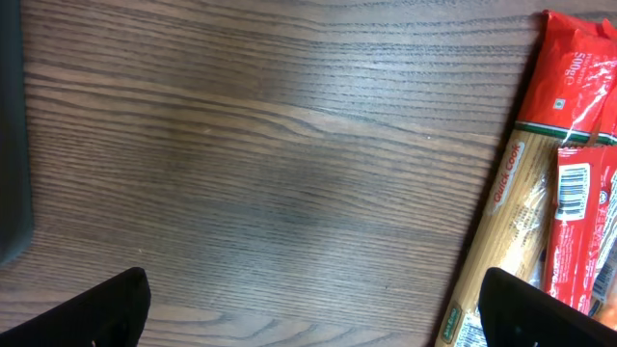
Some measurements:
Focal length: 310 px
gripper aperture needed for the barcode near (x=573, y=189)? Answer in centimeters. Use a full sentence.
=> The estimated width of the barcode near (x=573, y=189) is 1.6 centimeters.
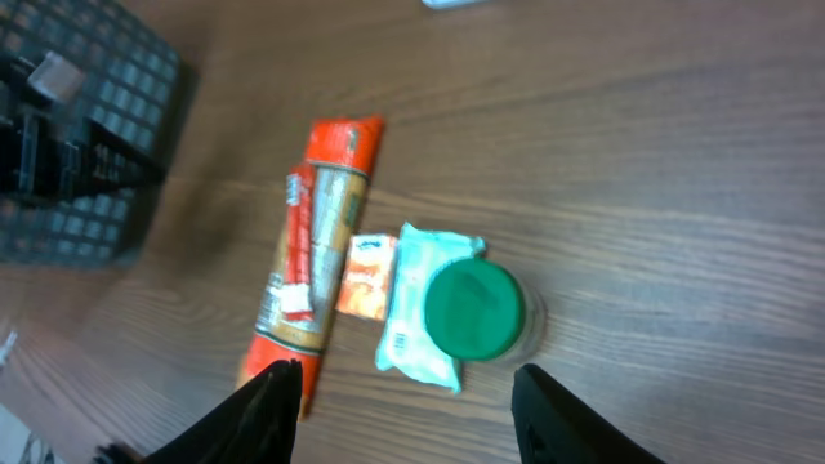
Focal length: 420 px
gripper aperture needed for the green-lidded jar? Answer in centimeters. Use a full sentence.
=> The estimated width of the green-lidded jar is 6.1 centimeters.
